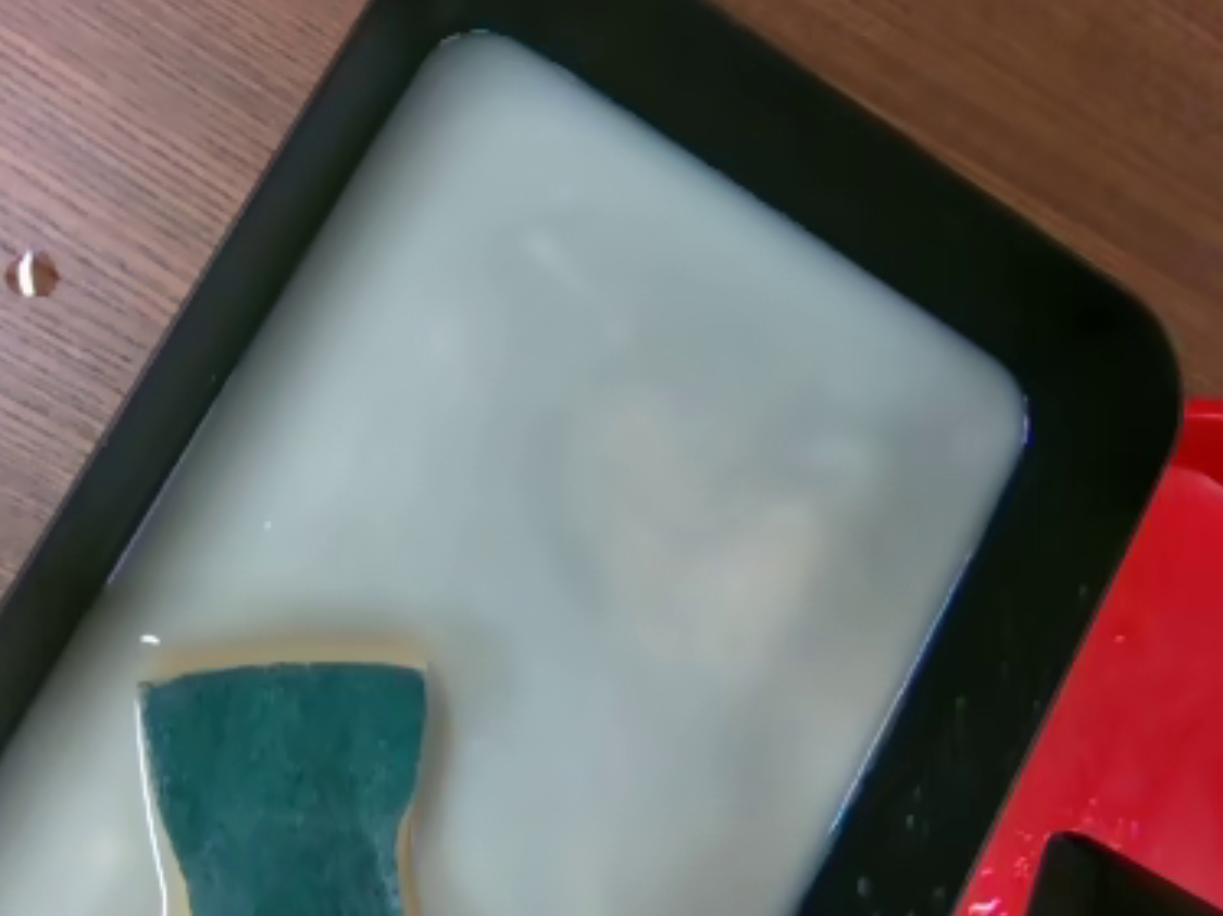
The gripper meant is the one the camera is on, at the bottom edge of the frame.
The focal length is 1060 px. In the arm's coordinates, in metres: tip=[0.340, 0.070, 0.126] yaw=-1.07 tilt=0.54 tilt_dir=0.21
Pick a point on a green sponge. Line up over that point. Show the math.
Green sponge: pixel (285, 735)
Going straight down, the gripper lands at: (398, 734)
Offset right in the picture ≈ -0.021 m
Offset up in the picture ≈ 0.000 m
Picture right, in the arm's axes = (cos(yaw), sin(yaw)) = (cos(-1.07), sin(-1.07)) = (0.480, -0.877)
Picture up, in the arm's axes = (-sin(yaw), cos(yaw)) = (0.877, 0.480)
Move = offset right × picture right + offset up × picture up = -0.021 × (0.480, -0.877) + 0.000 × (0.877, 0.480) = (-0.010, 0.018) m
New position = tip + move = (0.340, 0.070) + (-0.010, 0.018) = (0.330, 0.088) m
Length of the move = √((-0.010)² + 0.018²) = 0.021 m
Lined up to begin with (within 0.02 m)? 0.021 ≥ 0.02, so no
